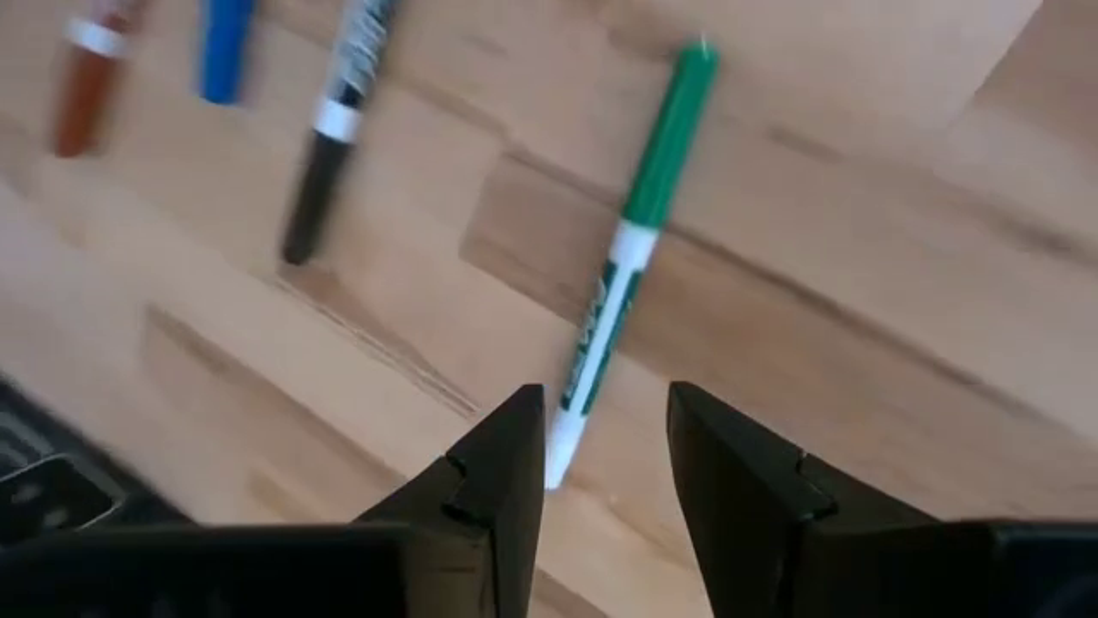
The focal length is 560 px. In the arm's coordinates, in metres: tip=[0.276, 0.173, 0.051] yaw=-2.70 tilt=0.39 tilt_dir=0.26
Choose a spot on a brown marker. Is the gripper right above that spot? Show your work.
Brown marker: at (100, 31)
Where the gripper would land: (673, 319)
Offset right in the picture ~ -0.201 m
Offset up in the picture ~ 0.086 m
Picture right, in the arm's axes = (cos(yaw), sin(yaw)) = (cos(-2.70), sin(-2.70)) = (-0.904, -0.427)
Picture up, in the arm's axes = (-sin(yaw), cos(yaw)) = (0.427, -0.904)
Move = offset right * picture right + offset up * picture up = -0.201 * (-0.904, -0.427) + 0.086 * (0.427, -0.904) = (0.218, 0.008) m
Goal = tip + move = (0.276, 0.173) + (0.218, 0.008) = (0.494, 0.181) m
Length of the move = sqrt(0.218**2 + 0.008**2) = 0.218 m
Lined up (within 0.02 m)? 0.218 >= 0.02, so no
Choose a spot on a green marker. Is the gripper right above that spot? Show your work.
Green marker: at (645, 213)
Where the gripper would land: (673, 319)
Offset right in the picture ~ -0.008 m
Offset up in the picture ~ 0.030 m
Picture right, in the arm's axes = (cos(yaw), sin(yaw)) = (cos(-2.70), sin(-2.70)) = (-0.904, -0.427)
Picture up, in the arm's axes = (-sin(yaw), cos(yaw)) = (0.427, -0.904)
Move = offset right * picture right + offset up * picture up = -0.008 * (-0.904, -0.427) + 0.030 * (0.427, -0.904) = (0.020, -0.024) m
Goal = tip + move = (0.276, 0.173) + (0.020, -0.024) = (0.296, 0.149) m
Length of the move = sqrt(0.020**2 + (-0.024)**2) = 0.031 m
Lined up (within 0.02 m)? 0.031 >= 0.02, so no
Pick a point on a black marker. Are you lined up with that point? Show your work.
Black marker: at (337, 139)
Where the gripper would land: (673, 319)
Offset right in the picture ~ -0.105 m
Offset up in the picture ~ 0.050 m
Picture right, in the arm's axes = (cos(yaw), sin(yaw)) = (cos(-2.70), sin(-2.70)) = (-0.904, -0.427)
Picture up, in the arm's axes = (-sin(yaw), cos(yaw)) = (0.427, -0.904)
Move = offset right * picture right + offset up * picture up = -0.105 * (-0.904, -0.427) + 0.050 * (0.427, -0.904) = (0.116, 0.000) m
Goal = tip + move = (0.276, 0.173) + (0.116, 0.000) = (0.392, 0.173) m
Length of the move = sqrt(0.116**2 + 0.000**2) = 0.116 m
Lined up (within 0.02 m)? 0.116 >= 0.02, so no
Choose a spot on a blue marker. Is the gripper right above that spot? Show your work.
Blue marker: at (227, 40)
Where the gripper would land: (673, 319)
Offset right in the picture ~ -0.145 m
Offset up in the picture ~ 0.081 m
Picture right, in the arm's axes = (cos(yaw), sin(yaw)) = (cos(-2.70), sin(-2.70)) = (-0.904, -0.427)
Picture up, in the arm's axes = (-sin(yaw), cos(yaw)) = (0.427, -0.904)
Move = offset right * picture right + offset up * picture up = -0.145 * (-0.904, -0.427) + 0.081 * (0.427, -0.904) = (0.166, -0.011) m
Goal = tip + move = (0.276, 0.173) + (0.166, -0.011) = (0.442, 0.162) m
Length of the move = sqrt(0.166**2 + (-0.011)**2) = 0.166 m
Lined up (within 0.02 m)? 0.166 >= 0.02, so no
